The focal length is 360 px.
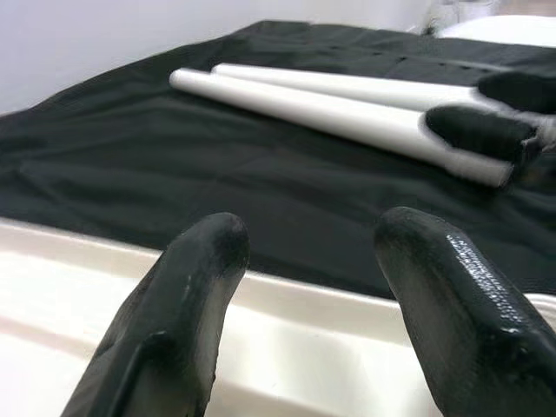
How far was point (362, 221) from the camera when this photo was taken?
226 millimetres

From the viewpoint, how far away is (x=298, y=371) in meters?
0.147

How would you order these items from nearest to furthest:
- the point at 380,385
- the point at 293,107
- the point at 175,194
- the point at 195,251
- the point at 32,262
1. the point at 195,251
2. the point at 380,385
3. the point at 32,262
4. the point at 175,194
5. the point at 293,107

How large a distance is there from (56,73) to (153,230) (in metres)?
0.301

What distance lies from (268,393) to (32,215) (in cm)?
20.8

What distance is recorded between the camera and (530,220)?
217 millimetres

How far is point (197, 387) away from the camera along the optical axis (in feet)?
0.214

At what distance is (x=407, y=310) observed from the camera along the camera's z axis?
84 millimetres

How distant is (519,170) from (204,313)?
249mm

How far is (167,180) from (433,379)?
23.5cm

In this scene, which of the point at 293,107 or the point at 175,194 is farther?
the point at 293,107

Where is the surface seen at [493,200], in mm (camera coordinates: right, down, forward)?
(140, -5, 232)

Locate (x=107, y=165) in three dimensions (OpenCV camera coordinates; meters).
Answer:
(-0.142, -0.034, 0.285)

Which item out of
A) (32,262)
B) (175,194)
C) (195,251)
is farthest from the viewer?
(175,194)

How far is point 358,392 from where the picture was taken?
0.463 feet

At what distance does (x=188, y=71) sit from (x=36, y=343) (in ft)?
1.063

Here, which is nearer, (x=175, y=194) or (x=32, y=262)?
(x=32, y=262)

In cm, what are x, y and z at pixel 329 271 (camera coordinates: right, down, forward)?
(2.7, 3.5, 19.5)

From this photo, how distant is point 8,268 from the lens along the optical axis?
20.1cm

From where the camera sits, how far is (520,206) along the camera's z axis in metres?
0.226

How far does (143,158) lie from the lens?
11.50 inches

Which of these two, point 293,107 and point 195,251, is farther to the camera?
point 293,107

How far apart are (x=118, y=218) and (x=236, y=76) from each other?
233mm
